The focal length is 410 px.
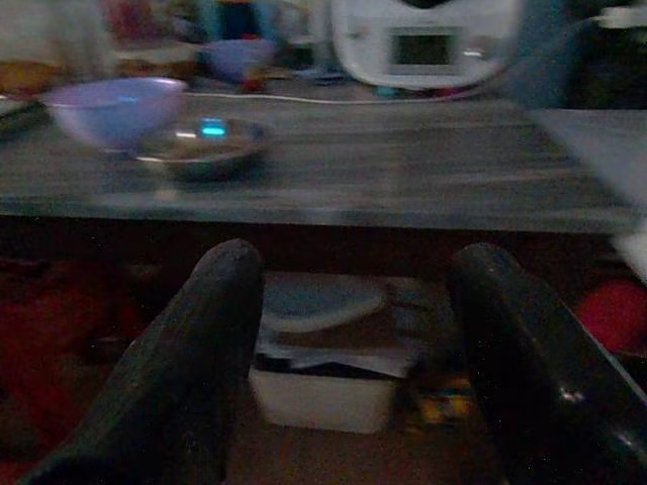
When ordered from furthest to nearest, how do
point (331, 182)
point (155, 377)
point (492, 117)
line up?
point (492, 117)
point (331, 182)
point (155, 377)

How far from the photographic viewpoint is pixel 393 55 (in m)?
0.63

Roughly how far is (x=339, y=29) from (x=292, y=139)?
282 millimetres

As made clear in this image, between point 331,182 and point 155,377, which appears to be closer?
point 155,377

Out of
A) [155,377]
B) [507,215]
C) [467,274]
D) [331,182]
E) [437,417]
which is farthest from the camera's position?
[437,417]

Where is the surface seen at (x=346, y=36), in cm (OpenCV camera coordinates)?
(3.8, -31.6, 64.9)

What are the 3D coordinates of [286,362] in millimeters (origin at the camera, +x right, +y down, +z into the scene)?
(-68, 244, 789)

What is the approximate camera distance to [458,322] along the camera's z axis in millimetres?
102

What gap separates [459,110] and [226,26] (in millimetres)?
563

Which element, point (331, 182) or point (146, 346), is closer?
point (146, 346)

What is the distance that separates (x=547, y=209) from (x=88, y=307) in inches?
30.81

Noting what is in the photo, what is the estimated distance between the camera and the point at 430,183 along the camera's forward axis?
0.37m

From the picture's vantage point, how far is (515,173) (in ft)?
1.26

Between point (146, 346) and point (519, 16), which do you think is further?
point (519, 16)

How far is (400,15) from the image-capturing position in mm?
636

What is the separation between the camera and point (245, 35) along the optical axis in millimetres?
873

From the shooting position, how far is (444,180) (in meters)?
0.37

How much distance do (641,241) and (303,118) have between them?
40.6cm

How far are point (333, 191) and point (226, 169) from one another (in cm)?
10.7

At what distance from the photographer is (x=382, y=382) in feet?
2.51

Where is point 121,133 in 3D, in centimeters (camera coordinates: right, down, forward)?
(-20.7, -10.6, 42.3)

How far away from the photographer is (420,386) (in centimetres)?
82.5
